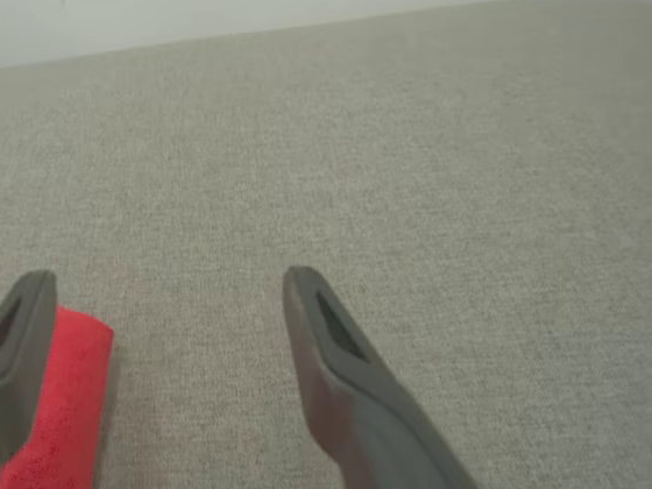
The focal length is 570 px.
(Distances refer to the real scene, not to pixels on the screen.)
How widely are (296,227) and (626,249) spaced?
4.81 inches

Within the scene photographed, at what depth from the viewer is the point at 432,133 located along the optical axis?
0.965 feet

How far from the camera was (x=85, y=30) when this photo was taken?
52.6cm

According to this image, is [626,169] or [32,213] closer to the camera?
[32,213]

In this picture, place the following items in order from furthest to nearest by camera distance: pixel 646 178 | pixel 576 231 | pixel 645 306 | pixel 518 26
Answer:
pixel 518 26, pixel 646 178, pixel 576 231, pixel 645 306

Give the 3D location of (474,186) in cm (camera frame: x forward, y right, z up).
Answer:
(26.3, 6.1, 2.4)

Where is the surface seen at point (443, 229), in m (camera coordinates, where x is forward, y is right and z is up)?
(0.243, 0.045, 0.006)

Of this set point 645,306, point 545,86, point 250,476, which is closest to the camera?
point 250,476

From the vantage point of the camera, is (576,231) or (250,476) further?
(576,231)

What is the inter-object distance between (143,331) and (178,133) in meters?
0.13

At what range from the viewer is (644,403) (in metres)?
0.19

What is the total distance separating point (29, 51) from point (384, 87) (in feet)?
1.28

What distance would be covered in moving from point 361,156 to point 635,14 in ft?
0.89

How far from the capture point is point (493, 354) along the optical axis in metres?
0.20

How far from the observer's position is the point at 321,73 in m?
0.34

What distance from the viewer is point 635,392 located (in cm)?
19.6

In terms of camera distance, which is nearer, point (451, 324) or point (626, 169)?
point (451, 324)

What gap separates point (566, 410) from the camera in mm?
190

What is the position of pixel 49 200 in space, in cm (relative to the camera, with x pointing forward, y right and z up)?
(24.6, -12.7, 2.1)

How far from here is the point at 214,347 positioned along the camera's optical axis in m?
0.19

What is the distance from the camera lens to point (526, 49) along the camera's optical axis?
1.214 feet

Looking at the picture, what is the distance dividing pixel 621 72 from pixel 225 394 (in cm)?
28.8
